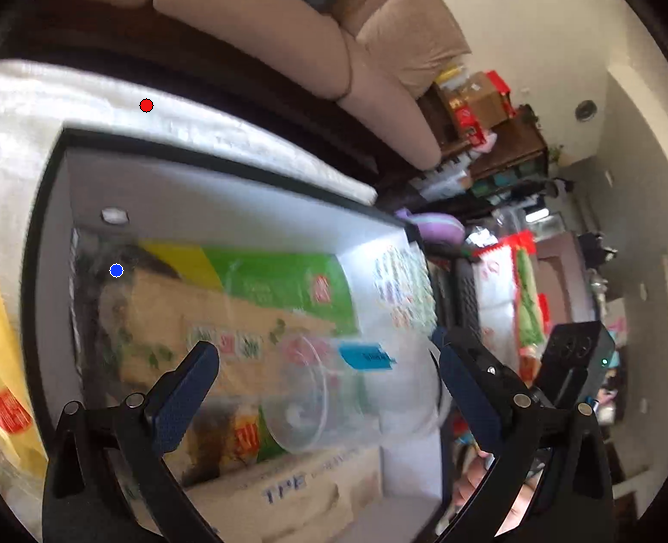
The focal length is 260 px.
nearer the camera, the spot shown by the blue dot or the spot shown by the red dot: The spot shown by the blue dot
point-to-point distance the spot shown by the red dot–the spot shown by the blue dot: 14.9 centimetres
